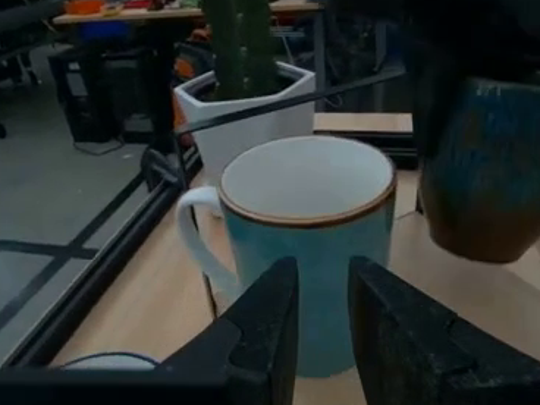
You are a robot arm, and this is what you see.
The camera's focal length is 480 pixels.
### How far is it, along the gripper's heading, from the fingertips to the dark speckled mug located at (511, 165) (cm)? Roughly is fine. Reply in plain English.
The axial distance from the jaws to the dark speckled mug located at (511, 165) is 14 centimetres.

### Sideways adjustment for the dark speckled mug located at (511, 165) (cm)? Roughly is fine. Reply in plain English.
The horizontal offset in the image from the tool tip to the dark speckled mug located at (511, 165) is 10 centimetres to the right.

